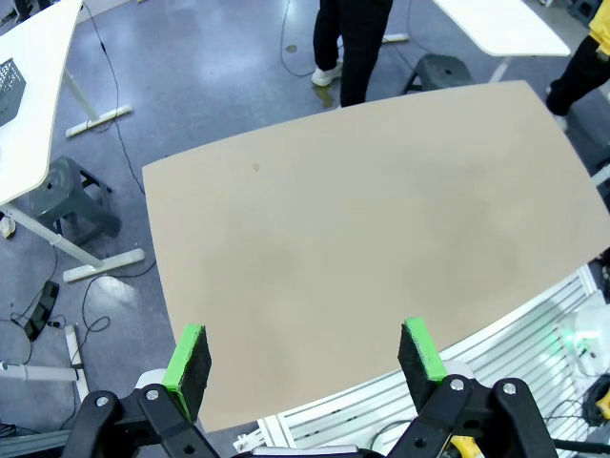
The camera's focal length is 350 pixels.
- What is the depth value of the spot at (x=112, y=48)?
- 2164 millimeters
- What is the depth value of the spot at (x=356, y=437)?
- 678 millimeters
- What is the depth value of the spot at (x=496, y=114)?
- 844 millimeters
